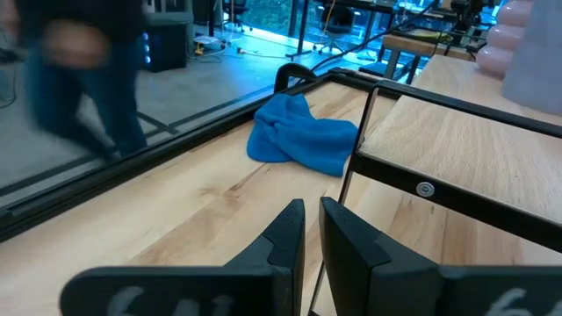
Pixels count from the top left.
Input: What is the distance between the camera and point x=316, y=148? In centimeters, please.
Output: about 39.8 cm
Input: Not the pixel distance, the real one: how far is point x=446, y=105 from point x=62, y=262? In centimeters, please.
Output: about 28.8 cm
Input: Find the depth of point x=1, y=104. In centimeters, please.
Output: about 224.6 cm
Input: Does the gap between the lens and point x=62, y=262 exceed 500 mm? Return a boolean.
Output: false
